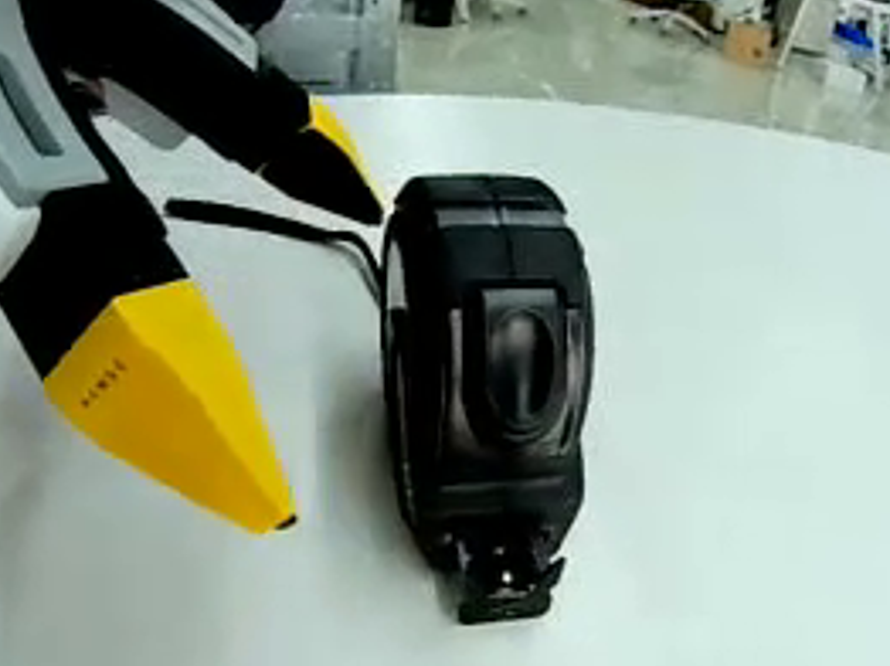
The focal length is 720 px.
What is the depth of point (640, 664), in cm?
16.2
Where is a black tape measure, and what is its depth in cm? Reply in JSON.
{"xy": [487, 273], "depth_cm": 14.8}
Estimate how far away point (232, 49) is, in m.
0.177
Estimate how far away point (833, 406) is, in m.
0.243
